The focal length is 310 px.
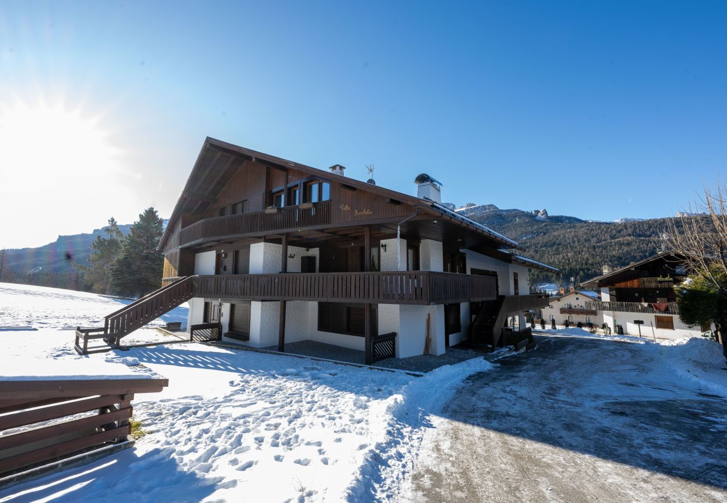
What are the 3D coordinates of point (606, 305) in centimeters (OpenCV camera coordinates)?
(2948, 662, 3800)

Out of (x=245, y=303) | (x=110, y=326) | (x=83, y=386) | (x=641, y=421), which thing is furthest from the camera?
(x=245, y=303)

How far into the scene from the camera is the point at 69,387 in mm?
4504

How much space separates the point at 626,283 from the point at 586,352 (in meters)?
23.8

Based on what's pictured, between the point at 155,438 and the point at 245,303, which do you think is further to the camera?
the point at 245,303

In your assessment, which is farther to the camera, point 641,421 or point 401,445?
point 641,421

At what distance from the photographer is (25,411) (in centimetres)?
461

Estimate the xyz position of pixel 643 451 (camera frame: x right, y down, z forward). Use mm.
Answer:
(5428, 3888, 6074)

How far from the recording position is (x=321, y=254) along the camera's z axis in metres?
18.7

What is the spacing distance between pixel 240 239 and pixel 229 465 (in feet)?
49.8

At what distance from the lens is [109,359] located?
40.6 feet

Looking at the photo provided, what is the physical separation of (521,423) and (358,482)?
15.8 ft

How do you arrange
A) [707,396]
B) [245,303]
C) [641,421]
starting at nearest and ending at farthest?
[641,421] < [707,396] < [245,303]

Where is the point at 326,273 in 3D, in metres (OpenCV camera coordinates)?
(-1.61, 0.97, 13.78)

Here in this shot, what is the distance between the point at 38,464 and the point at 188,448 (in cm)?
194

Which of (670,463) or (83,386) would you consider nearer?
(83,386)

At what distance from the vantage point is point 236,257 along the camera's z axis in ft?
65.9

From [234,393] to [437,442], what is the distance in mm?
5578

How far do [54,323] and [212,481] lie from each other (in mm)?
24216

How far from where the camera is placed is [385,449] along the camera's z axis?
5.89 meters

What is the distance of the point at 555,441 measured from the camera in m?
6.50

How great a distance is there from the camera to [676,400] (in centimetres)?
945

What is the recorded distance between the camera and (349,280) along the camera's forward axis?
1325cm
